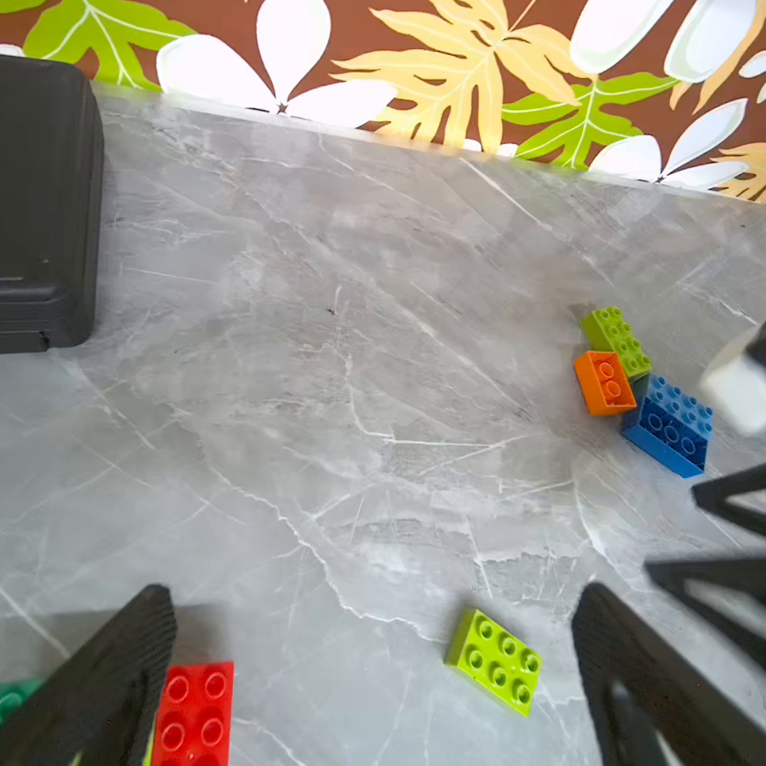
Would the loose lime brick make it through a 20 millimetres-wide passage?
No

